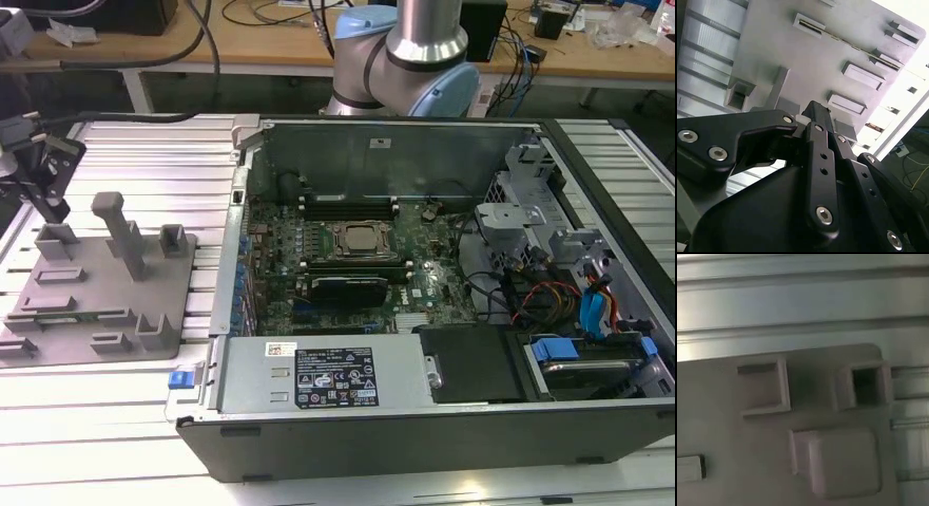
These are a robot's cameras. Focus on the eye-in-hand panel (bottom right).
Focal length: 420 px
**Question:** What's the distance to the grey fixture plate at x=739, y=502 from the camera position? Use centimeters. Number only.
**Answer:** 29.6

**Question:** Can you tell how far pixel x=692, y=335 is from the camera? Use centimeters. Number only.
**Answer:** 31.5

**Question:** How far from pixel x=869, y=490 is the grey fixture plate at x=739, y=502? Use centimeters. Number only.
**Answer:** 15.1

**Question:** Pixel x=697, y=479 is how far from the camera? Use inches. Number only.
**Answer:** 11.2

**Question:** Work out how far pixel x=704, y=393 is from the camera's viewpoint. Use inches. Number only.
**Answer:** 11.9

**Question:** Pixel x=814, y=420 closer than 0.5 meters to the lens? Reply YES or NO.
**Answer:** YES

